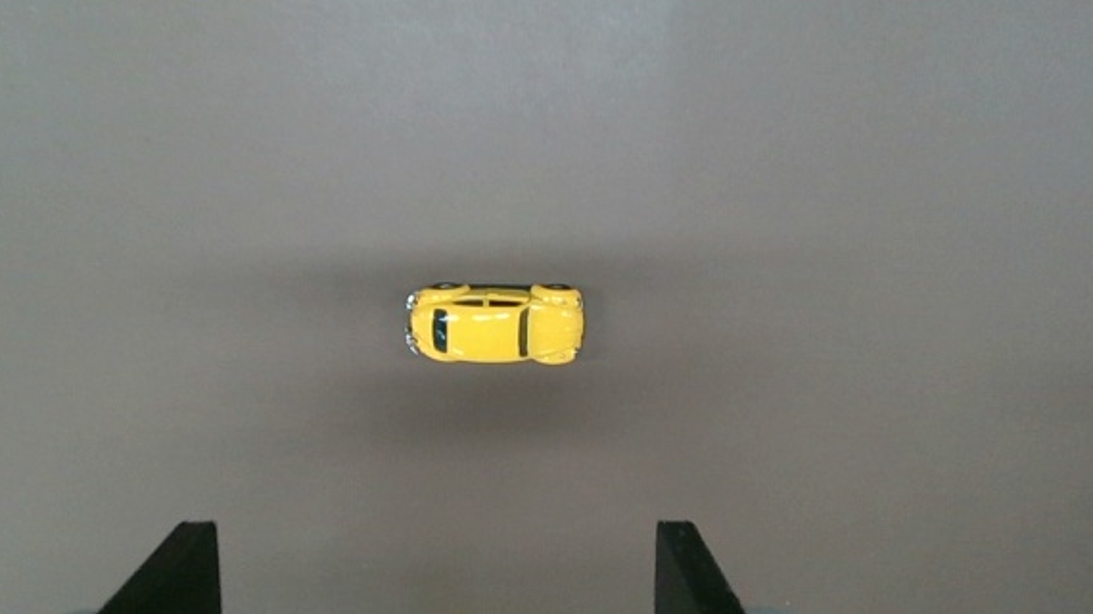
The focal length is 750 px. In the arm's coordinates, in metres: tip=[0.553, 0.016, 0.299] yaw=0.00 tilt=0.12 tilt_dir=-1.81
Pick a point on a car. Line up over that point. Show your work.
Car: at (495, 327)
Going straight down, the gripper lands at: (482, 256)
Gap right in the picture ≈ 0.008 m
Gap up in the picture ≈ -0.036 m
Picture right, in the arm's axes = (cos(yaw), sin(yaw)) = (cos(0.00), sin(0.00)) = (1.000, 0.000)
Picture up, in the arm's axes = (-sin(yaw), cos(yaw)) = (0.000, 1.000)
Move = gap right × picture right + gap up × picture up = 0.008 × (1.000, 0.000) + (-0.036) × (0.000, 1.000) = (0.008, -0.036) m
Goal = tip + move = (0.553, 0.016) + (0.008, -0.036) = (0.561, -0.020) m
Distance to move = √(0.008² + (-0.036)²) = 0.037 m
Lined up already (within 0.02 m)? 0.037 ≥ 0.02, so no
